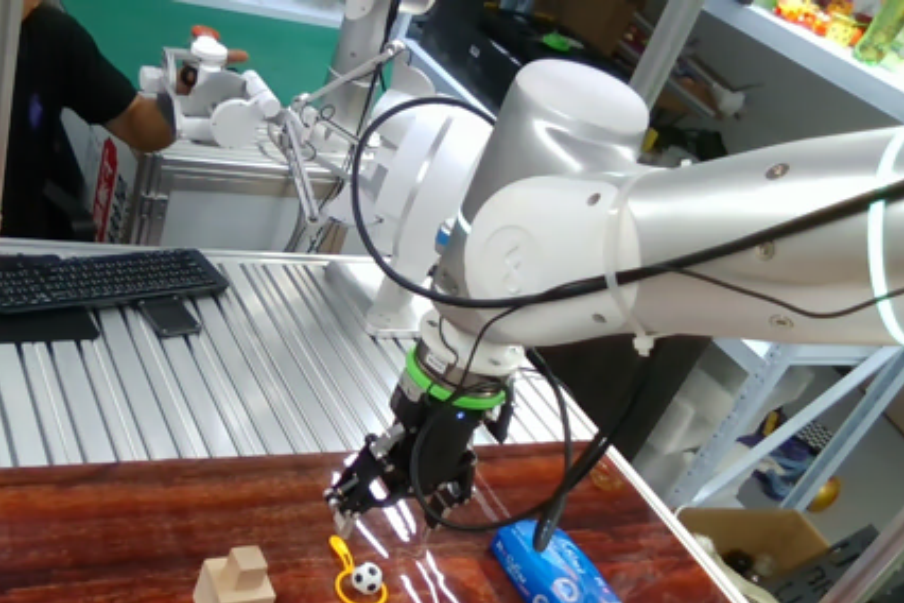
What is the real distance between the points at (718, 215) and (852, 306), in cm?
7.3
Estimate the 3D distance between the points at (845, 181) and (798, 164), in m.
0.03
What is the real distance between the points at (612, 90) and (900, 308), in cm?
27.5
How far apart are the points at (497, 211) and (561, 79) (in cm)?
13.9
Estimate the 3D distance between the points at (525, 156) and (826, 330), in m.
0.27
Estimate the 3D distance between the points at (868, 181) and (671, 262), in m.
0.09
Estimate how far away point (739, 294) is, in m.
0.46
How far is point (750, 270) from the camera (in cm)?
45.0
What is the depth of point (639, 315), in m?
0.51
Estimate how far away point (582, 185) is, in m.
0.53
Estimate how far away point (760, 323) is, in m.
0.47
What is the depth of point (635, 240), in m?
0.49
